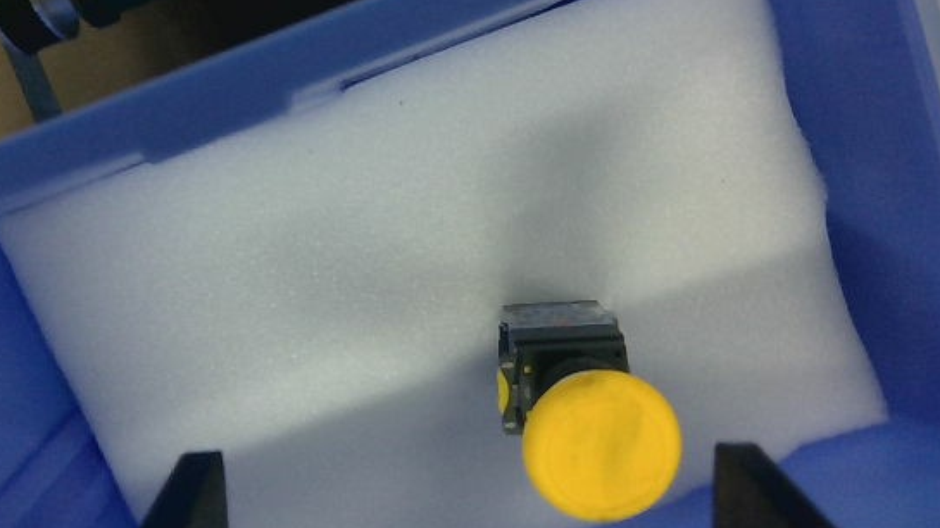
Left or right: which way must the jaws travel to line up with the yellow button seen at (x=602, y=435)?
right
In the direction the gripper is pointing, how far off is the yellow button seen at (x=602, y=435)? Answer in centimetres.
3.2
